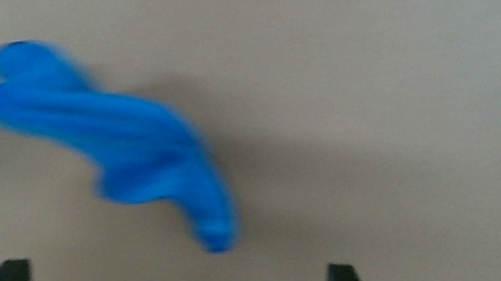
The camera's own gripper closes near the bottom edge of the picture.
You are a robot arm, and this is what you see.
Does the blue towel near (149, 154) lie on the left-hand or right-hand side of the gripper? Left
How far is the blue towel from where the picture was taken? 44.6 cm
